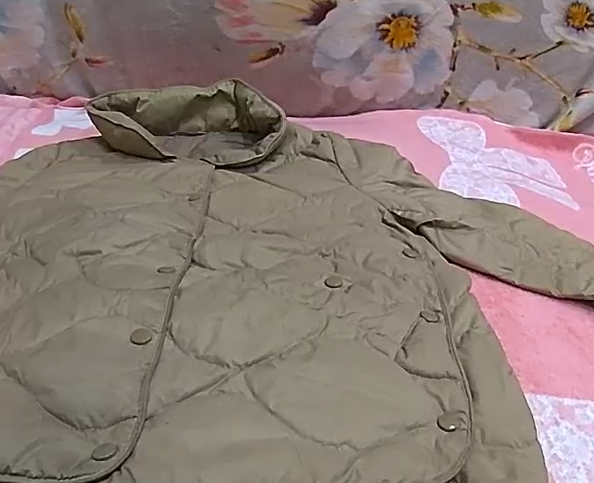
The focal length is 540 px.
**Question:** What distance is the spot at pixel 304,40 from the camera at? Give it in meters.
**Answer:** 0.762 m

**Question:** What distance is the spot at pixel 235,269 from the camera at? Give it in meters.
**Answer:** 0.415 m

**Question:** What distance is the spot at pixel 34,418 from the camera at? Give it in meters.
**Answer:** 0.248 m

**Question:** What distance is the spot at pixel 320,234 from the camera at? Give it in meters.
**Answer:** 0.475 m

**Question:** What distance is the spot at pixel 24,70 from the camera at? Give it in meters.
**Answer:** 0.800 m

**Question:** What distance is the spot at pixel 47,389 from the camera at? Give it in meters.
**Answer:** 0.266 m

